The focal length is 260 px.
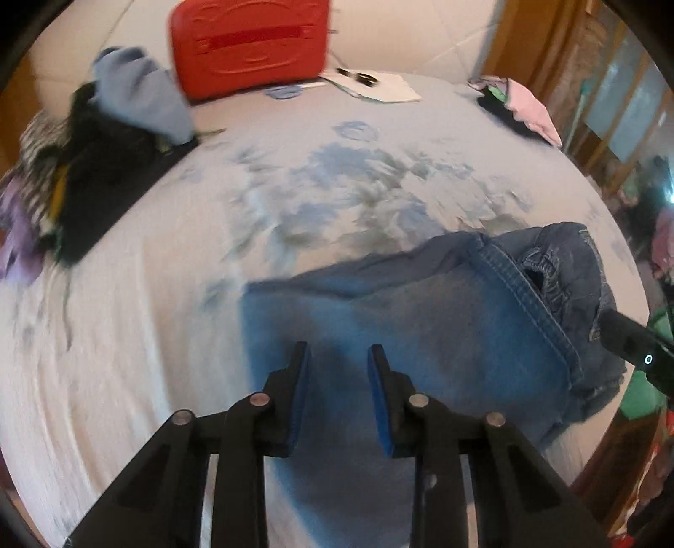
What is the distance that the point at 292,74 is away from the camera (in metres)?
0.374

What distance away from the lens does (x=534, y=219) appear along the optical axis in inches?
11.18

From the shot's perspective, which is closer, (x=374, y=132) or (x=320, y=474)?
(x=320, y=474)

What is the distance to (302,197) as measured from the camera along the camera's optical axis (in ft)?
0.827

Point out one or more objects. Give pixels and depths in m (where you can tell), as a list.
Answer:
- red bag [249, 42]
- pale floral bedsheet [295, 202]: 0.248 m

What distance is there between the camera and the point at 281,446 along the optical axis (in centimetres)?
6.6

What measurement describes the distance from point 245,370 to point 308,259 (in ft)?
0.342

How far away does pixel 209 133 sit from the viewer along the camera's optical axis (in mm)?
305

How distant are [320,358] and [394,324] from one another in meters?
0.048

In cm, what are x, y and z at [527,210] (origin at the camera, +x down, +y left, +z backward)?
(-10.8, -27.9, -29.0)

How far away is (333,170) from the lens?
276 mm

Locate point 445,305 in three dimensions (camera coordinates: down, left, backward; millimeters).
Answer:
(14, -73, -160)

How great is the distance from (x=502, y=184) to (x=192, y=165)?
1.430ft

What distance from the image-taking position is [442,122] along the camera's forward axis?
0.380m

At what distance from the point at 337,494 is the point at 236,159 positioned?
345 mm

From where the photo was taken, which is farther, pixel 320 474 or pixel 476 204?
pixel 476 204

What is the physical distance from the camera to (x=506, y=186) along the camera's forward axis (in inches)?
12.18

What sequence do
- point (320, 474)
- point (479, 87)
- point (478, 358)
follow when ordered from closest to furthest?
point (320, 474) → point (478, 358) → point (479, 87)
